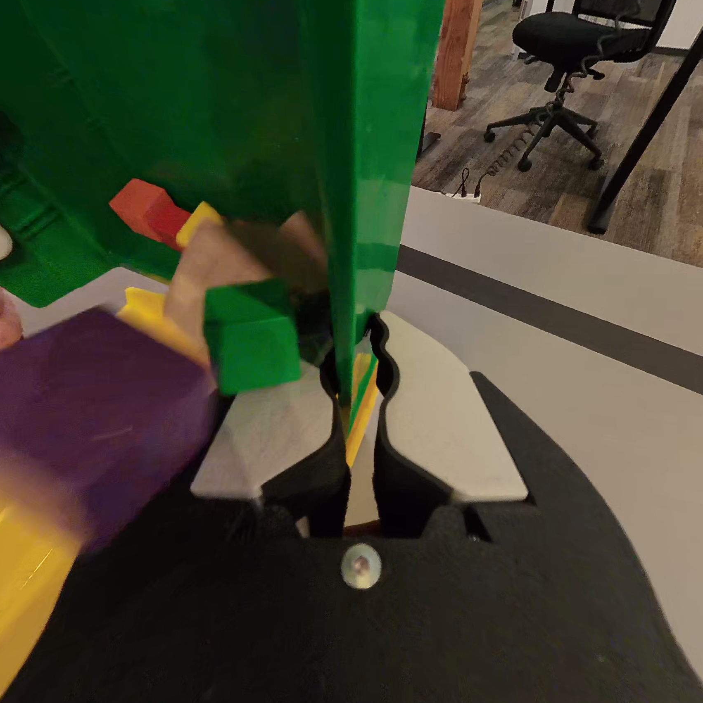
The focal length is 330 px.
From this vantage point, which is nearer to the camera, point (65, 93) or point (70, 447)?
point (70, 447)

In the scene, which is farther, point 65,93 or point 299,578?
point 65,93

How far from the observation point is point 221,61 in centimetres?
11.6

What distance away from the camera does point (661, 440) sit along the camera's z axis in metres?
0.274

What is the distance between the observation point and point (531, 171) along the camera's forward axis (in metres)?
1.790

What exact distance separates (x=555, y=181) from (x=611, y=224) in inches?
15.97

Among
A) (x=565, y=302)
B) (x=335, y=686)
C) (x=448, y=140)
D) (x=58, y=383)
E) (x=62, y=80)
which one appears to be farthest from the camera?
(x=448, y=140)

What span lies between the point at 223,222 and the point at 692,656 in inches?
14.44

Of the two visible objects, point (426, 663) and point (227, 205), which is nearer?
point (426, 663)

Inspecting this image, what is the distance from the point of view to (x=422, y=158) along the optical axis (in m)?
1.923

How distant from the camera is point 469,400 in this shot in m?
0.084

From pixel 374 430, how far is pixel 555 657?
25.5cm

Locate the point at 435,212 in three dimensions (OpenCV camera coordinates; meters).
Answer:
(0.123, -0.205, 0.472)

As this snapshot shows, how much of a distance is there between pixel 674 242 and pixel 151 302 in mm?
2009

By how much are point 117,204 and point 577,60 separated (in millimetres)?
2136

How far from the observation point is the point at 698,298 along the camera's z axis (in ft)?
1.171

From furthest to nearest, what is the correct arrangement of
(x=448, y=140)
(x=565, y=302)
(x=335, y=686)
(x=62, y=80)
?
(x=448, y=140) → (x=565, y=302) → (x=62, y=80) → (x=335, y=686)

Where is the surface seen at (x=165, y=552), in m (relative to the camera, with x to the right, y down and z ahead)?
(-0.030, 0.032, 0.056)

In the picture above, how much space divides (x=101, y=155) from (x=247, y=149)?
10.1 cm

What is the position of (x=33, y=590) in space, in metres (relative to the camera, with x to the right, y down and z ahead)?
(-0.214, 0.160, 0.239)

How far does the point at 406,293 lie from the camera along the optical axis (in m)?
0.385

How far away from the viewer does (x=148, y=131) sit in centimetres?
16.0

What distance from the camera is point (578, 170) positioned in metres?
1.777
